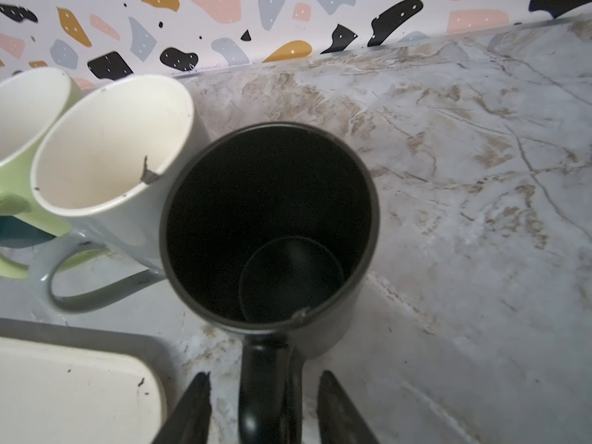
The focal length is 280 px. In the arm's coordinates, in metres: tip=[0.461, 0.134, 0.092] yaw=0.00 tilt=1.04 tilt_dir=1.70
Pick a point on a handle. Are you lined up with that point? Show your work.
Handle: at (271, 369)
Spot straight below the gripper: (261, 386)
Gap right in the image ≈ 0.005 m
Gap up in the image ≈ 0.004 m
Image right, in the arm's axes = (cos(yaw), sin(yaw)) = (cos(0.00), sin(0.00)) = (1.000, 0.000)
Image up, in the arm's axes = (-sin(yaw), cos(yaw)) = (0.000, 1.000)
Move = gap right * image right + gap up * image up = 0.005 * (1.000, 0.000) + 0.004 * (0.000, 1.000) = (0.005, 0.004) m
Goal = tip + move = (0.461, 0.134) + (0.005, 0.004) = (0.466, 0.138) m
Length of the move = sqrt(0.005^2 + 0.004^2) = 0.006 m
Lined up (within 0.02 m)? 0.006 < 0.02, so yes
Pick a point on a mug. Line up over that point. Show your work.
Mug: at (113, 154)
Spot straight below the gripper: (261, 386)
Gap right in the image ≈ -0.086 m
Gap up in the image ≈ 0.114 m
Image right, in the arm's axes = (cos(yaw), sin(yaw)) = (cos(0.00), sin(0.00)) = (1.000, 0.000)
Image up, in the arm's axes = (-sin(yaw), cos(yaw)) = (0.000, 1.000)
Move = gap right * image right + gap up * image up = -0.086 * (1.000, 0.000) + 0.114 * (0.000, 1.000) = (-0.086, 0.114) m
Goal = tip + move = (0.461, 0.134) + (-0.086, 0.114) = (0.375, 0.248) m
Length of the move = sqrt((-0.086)^2 + 0.114^2) = 0.143 m
Lined up to begin with (within 0.02 m)? 0.143 >= 0.02, so no
